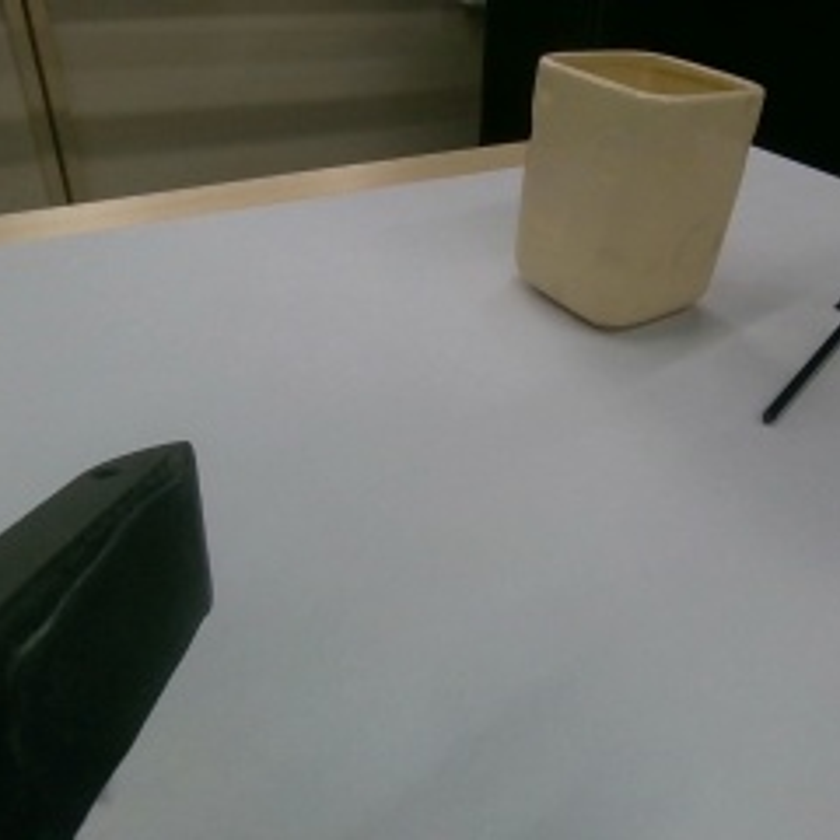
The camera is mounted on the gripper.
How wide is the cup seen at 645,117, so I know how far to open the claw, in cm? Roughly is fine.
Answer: 10 centimetres.
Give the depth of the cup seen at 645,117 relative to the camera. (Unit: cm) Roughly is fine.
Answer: 31 centimetres.
